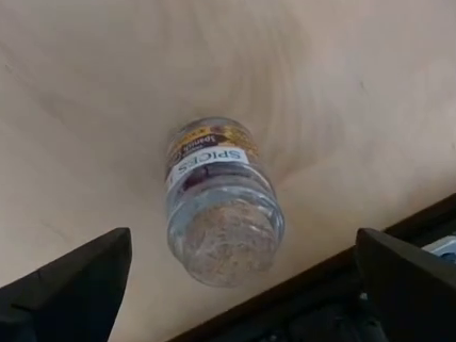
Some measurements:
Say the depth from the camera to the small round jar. The camera is 10.2 centimetres from the small round jar.
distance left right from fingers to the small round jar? Close to 0.8 centimetres left.
